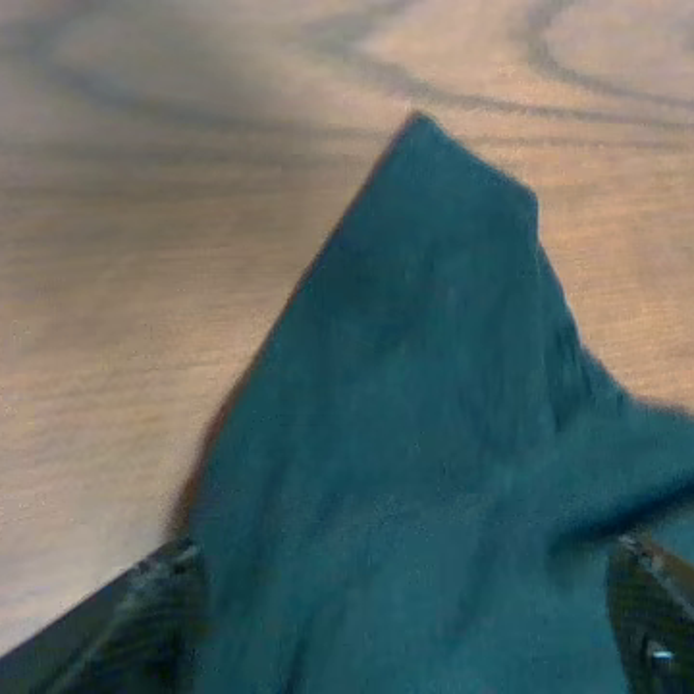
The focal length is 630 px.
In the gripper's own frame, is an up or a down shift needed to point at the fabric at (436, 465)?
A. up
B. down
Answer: B.
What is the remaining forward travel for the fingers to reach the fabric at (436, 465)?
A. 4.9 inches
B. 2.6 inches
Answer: A.
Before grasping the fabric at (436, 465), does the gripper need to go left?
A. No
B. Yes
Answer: A.
